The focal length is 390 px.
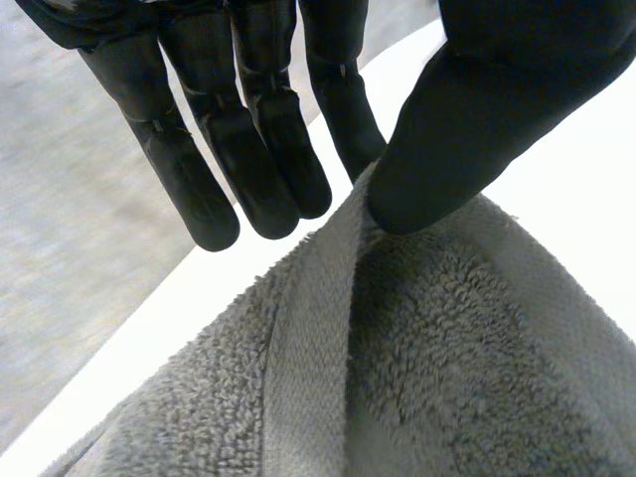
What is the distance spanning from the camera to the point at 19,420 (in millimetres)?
492

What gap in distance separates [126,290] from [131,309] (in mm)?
29

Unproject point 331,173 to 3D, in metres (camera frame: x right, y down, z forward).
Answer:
(0.014, -0.079, 0.448)

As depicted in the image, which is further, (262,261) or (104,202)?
(104,202)

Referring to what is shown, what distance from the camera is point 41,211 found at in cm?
51.6

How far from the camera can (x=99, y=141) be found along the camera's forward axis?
22.09 inches

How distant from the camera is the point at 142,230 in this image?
59.0 centimetres

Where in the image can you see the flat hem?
(309, 378)

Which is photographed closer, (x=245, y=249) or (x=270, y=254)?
(x=270, y=254)

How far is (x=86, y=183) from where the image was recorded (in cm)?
54.9

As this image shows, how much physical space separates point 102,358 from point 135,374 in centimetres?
16.1

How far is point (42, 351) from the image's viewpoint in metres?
0.509

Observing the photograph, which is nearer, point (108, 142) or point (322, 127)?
point (108, 142)

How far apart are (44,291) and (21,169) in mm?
163

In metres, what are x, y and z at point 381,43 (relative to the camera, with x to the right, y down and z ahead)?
(0.145, -0.464, 0.905)

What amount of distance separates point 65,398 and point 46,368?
6.0 centimetres

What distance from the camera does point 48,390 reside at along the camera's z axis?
0.511 meters

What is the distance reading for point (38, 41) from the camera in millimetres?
523
